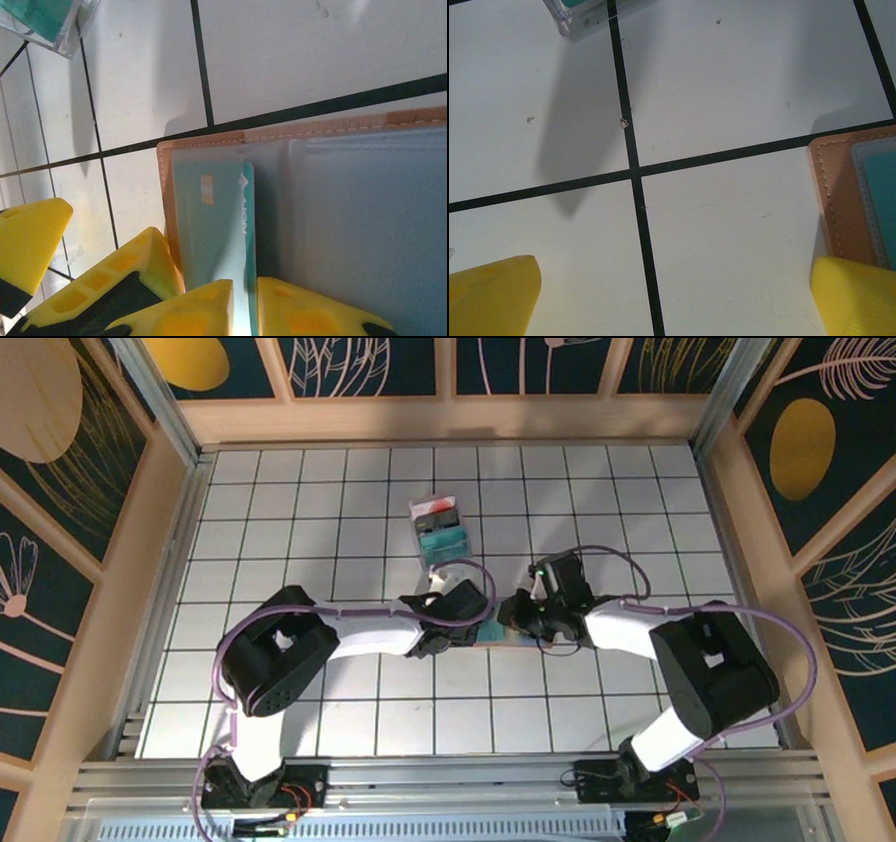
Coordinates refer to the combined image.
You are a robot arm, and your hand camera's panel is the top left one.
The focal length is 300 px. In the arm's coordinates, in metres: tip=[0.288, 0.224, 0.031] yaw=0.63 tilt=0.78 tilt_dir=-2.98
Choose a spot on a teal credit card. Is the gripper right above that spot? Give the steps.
Teal credit card: at (249, 219)
Where the gripper would land: (251, 289)
Error right in the picture ≈ -0.001 m
Error up in the picture ≈ 0.023 m
Picture right, in the arm's axes = (cos(yaw), sin(yaw)) = (cos(0.63), sin(0.63)) = (0.808, 0.589)
Picture up, in the arm's axes = (-sin(yaw), cos(yaw)) = (-0.589, 0.808)
Move = error right × picture right + error up × picture up = -0.001 × (0.808, 0.589) + 0.023 × (-0.589, 0.808) = (-0.014, 0.018) m
Target = tip + move = (0.288, 0.224) + (-0.014, 0.018) = (0.274, 0.242) m
Distance to move = √((-0.014)² + 0.018²) = 0.023 m
Lined up (within 0.02 m)? 0.023 ≥ 0.02, so no
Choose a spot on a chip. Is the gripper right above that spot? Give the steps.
Chip: at (207, 190)
Where the gripper would land: (251, 289)
Error right in the picture ≈ -0.022 m
Error up in the picture ≈ 0.030 m
Picture right, in the arm's axes = (cos(yaw), sin(yaw)) = (cos(0.63), sin(0.63)) = (0.808, 0.589)
Picture up, in the arm's axes = (-sin(yaw), cos(yaw)) = (-0.589, 0.808)
Move = error right × picture right + error up × picture up = -0.022 × (0.808, 0.589) + 0.030 × (-0.589, 0.808) = (-0.035, 0.011) m
Target = tip + move = (0.288, 0.224) + (-0.035, 0.011) = (0.253, 0.235) m
Distance to move = √((-0.035)² + 0.011²) = 0.037 m
Lined up (within 0.02 m)? 0.037 ≥ 0.02, so no
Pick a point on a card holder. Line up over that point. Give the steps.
Card holder: at (373, 227)
Where the gripper would land: (251, 289)
Error right in the picture ≈ 0.033 m
Error up in the picture ≈ 0.024 m
Picture right, in the arm's axes = (cos(yaw), sin(yaw)) = (cos(0.63), sin(0.63)) = (0.808, 0.589)
Picture up, in the arm's axes = (-sin(yaw), cos(yaw)) = (-0.589, 0.808)
Move = error right × picture right + error up × picture up = 0.033 × (0.808, 0.589) + 0.024 × (-0.589, 0.808) = (0.013, 0.039) m
Target = tip + move = (0.288, 0.224) + (0.013, 0.039) = (0.301, 0.263) m
Distance to move = √(0.013² + 0.039²) = 0.041 m
Lined up already (within 0.02 m)? 0.041 ≥ 0.02, so no
